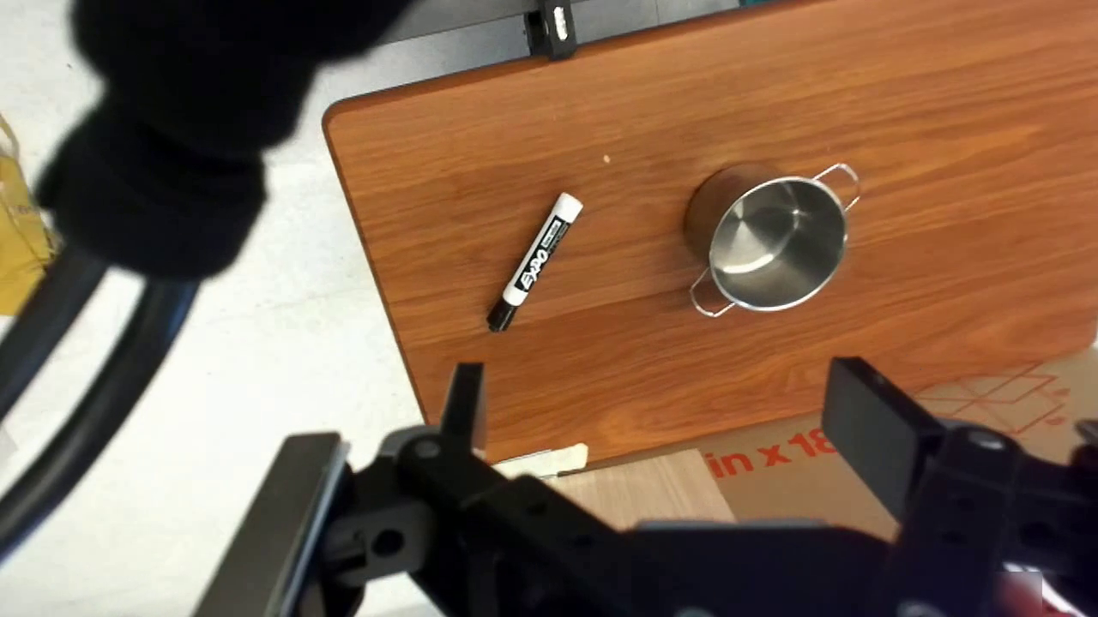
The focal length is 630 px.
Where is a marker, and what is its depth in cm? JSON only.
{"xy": [535, 263], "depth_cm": 47.5}
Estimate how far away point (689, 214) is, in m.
0.47
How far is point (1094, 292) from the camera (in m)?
0.54
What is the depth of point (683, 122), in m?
0.45
